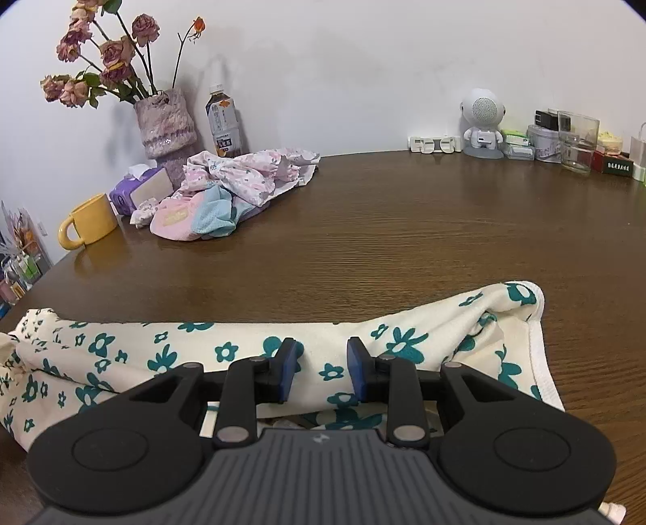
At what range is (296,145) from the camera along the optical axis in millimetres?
619

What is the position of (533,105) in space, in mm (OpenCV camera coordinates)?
(425, -342, 429)

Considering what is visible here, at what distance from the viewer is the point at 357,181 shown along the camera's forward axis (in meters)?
0.44

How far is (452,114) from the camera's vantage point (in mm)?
499

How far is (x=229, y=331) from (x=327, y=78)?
1.798ft

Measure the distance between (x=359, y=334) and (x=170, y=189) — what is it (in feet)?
1.90

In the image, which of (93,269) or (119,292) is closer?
(119,292)

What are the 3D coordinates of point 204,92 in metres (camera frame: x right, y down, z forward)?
(-0.278, -0.429, 0.582)

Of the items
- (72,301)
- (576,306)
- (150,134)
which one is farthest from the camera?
(150,134)

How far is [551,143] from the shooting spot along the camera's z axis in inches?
15.76

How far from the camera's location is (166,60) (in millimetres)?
534

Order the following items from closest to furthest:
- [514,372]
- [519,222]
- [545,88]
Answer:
[514,372] → [519,222] → [545,88]

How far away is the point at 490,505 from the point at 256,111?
707 millimetres

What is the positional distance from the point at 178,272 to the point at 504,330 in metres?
0.30

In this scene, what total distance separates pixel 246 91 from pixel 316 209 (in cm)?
41.1

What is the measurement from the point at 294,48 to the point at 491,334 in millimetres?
620

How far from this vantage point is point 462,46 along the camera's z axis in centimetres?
40.9

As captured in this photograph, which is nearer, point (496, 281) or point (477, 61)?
point (496, 281)

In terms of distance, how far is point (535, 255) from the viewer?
0.718ft

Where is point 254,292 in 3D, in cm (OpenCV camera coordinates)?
(-5.6, 1.5, 24.6)

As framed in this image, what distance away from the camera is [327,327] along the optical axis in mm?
161

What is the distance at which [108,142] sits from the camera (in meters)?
0.72

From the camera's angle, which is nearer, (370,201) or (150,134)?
(370,201)
